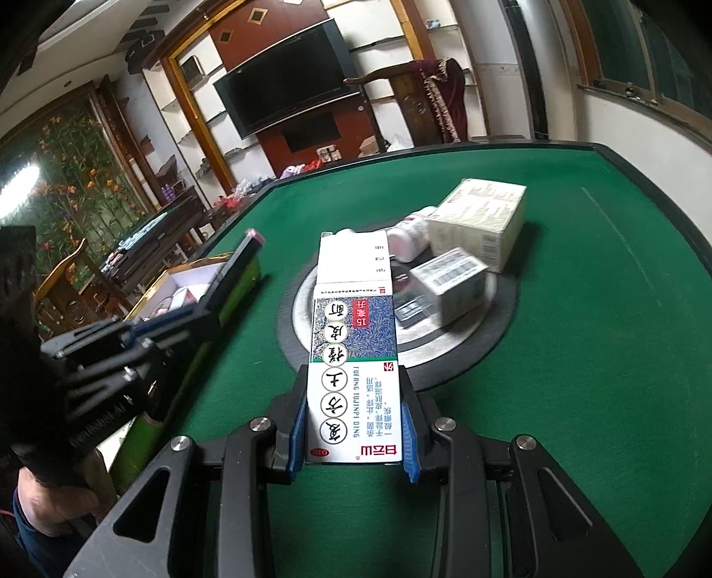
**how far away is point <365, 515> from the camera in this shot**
0.121 meters.

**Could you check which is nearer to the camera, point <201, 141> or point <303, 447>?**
Point <303, 447>.

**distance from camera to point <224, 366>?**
0.242 meters.

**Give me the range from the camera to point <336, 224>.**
0.373 meters.

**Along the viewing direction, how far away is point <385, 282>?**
0.122 meters.

